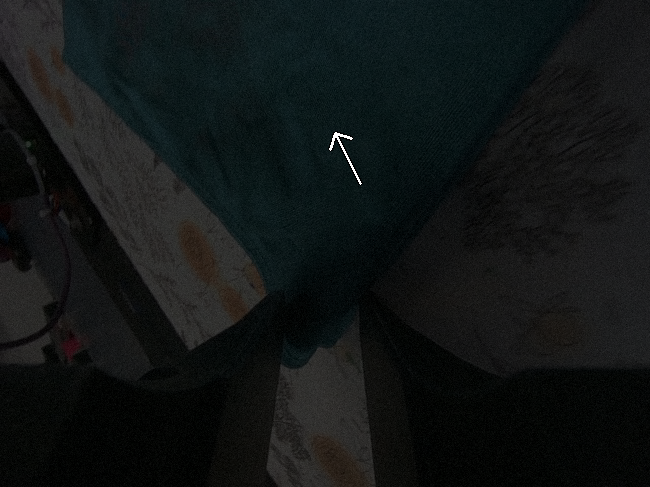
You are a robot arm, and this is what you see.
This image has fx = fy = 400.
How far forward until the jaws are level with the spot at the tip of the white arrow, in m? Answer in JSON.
{"estimate_m": 0.030}
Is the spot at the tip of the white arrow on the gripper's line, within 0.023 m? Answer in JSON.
{"estimate": false}
